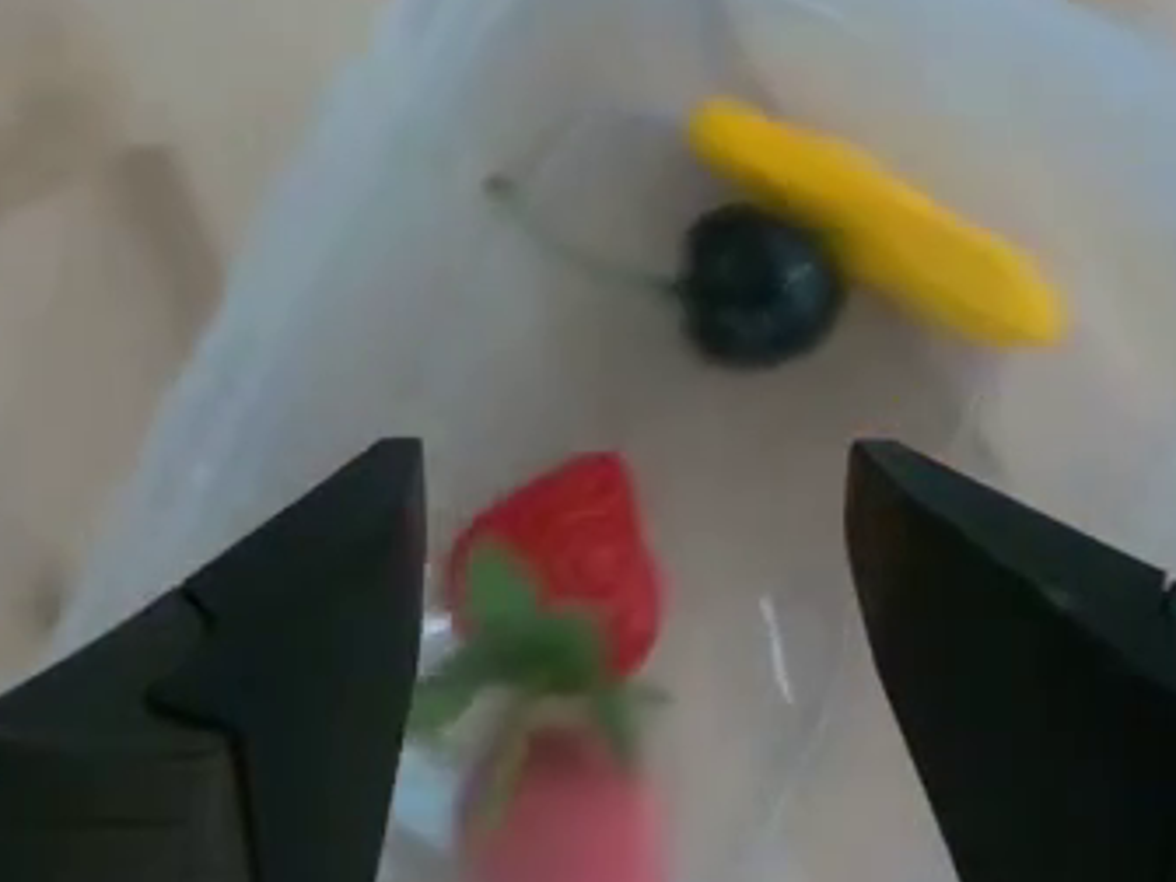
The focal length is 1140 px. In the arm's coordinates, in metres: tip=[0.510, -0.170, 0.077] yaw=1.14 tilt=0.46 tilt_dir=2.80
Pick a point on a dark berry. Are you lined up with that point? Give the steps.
Dark berry: at (757, 295)
Going straight down, the gripper lands at: (644, 448)
Offset right in the picture ≈ 0.016 m
Offset up in the picture ≈ 0.023 m
Picture right, in the arm's axes = (cos(yaw), sin(yaw)) = (cos(1.14), sin(1.14)) = (0.418, 0.909)
Picture up, in the arm's axes = (-sin(yaw), cos(yaw)) = (-0.909, 0.418)
Move = offset right × picture right + offset up × picture up = 0.016 × (0.418, 0.909) + 0.023 × (-0.909, 0.418) = (-0.014, 0.024) m
Goal = tip + move = (0.510, -0.170) + (-0.014, 0.024) = (0.496, -0.146) m
Length of the move = √((-0.014)² + 0.024²) = 0.028 m
Lined up (within 0.02 m)? 0.028 ≥ 0.02, so no
